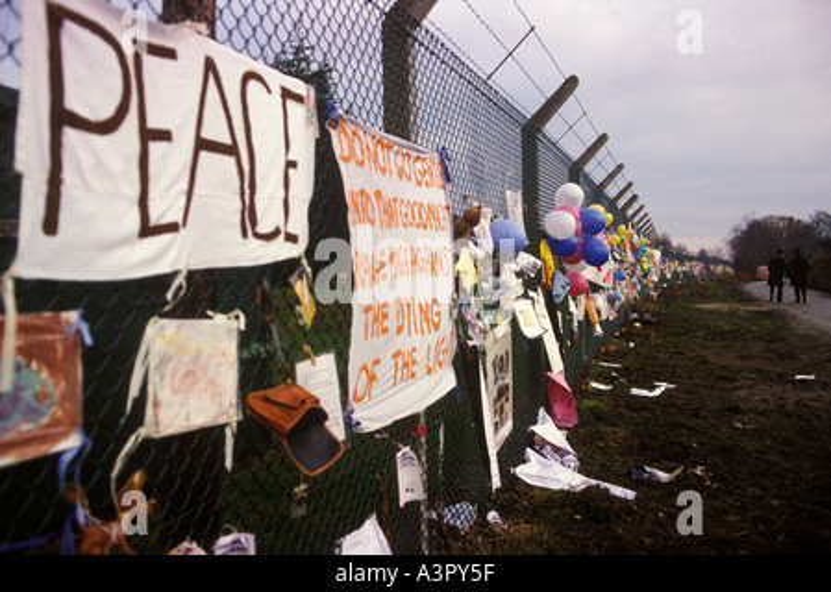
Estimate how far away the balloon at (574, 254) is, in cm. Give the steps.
Edges: (580, 239), (561, 260)
Physical size ≈ 28.3 cm
Apparent size = √((580 - 561)² + (260 - 239)²) = 28 px
Focal length ≈ 500 px
Distance = focal length · physical size / apparent size = 500 · 28.3 / 28 = 505.4 cm
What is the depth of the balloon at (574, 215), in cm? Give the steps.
Edges: (556, 207), (580, 235)
Physical size ≈ 35.3 cm
Apparent size = √((580 - 556)² + (235 - 207)²) = 37 px
Distance = focal length · physical size / apparent size = 500 · 35.3 / 37 = 477.0 cm
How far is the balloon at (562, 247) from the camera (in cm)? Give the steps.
Edges: (547, 243), (579, 243)
Physical size ≈ 30.0 cm
Apparent size = 579 - 547 = 32 px
Distance = focal length · physical size / apparent size = 500 · 30.0 / 32 = 468.8 cm
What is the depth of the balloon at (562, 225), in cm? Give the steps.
Edges: (543, 225), (577, 225)
Physical size ≈ 30.1 cm
Apparent size = 577 - 543 = 34 px
Distance = focal length · physical size / apparent size = 500 · 30.1 / 34 = 442.6 cm
